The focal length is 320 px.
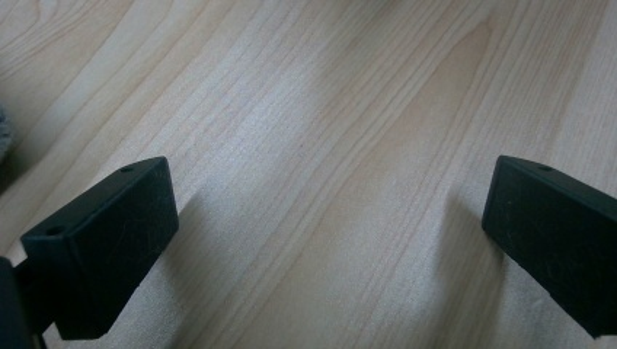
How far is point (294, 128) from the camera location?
0.109 meters

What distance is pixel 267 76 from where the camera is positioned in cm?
11.7

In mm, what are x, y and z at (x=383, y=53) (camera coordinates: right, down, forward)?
(29, -47, 122)

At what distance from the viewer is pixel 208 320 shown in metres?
0.086

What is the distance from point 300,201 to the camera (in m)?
0.099

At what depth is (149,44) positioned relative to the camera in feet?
0.401

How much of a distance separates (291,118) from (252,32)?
43 mm

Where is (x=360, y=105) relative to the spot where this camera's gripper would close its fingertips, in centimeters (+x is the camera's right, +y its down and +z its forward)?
(0.8, -2.7, 0.1)

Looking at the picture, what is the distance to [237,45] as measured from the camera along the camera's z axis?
0.123m

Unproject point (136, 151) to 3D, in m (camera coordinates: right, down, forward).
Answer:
(-0.057, -0.008, 0.105)

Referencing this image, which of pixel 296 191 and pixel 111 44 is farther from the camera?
pixel 111 44

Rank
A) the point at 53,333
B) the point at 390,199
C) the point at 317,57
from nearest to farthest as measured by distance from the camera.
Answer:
1. the point at 53,333
2. the point at 390,199
3. the point at 317,57

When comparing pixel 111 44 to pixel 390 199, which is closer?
pixel 390 199

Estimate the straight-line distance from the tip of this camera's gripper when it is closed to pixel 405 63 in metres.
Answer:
0.053

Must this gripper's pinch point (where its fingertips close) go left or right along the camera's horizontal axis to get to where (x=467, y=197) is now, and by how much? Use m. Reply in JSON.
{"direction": "right", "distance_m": 0.041}

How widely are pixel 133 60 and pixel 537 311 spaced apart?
0.158 m

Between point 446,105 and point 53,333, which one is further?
point 446,105

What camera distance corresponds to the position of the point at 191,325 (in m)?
0.085

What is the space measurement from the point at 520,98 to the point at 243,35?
0.351ft

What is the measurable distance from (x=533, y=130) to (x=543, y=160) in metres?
0.012

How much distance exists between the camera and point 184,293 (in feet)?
0.290

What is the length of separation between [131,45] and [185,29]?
0.070 ft

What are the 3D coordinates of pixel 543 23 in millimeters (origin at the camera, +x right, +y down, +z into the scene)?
(97, -62, 129)

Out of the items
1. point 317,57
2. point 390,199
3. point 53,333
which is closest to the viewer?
point 53,333

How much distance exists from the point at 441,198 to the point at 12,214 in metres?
0.133

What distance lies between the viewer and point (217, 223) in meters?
0.096

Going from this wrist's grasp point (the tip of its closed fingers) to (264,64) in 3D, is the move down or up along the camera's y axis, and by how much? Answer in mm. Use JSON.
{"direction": "up", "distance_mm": 43}
